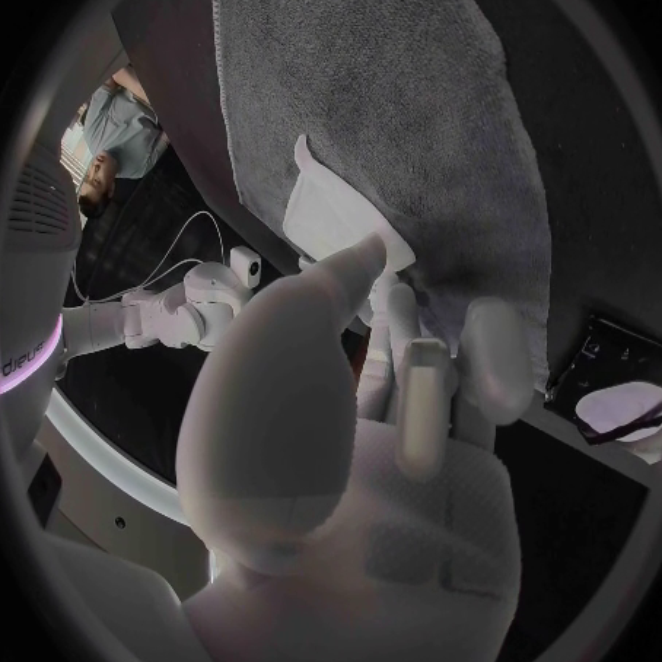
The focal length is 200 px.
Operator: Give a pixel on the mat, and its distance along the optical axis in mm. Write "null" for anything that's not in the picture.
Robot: 397,137, 64 millimetres
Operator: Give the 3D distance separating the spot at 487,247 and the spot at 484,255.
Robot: about 6 millimetres
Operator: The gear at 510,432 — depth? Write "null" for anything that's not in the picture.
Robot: null
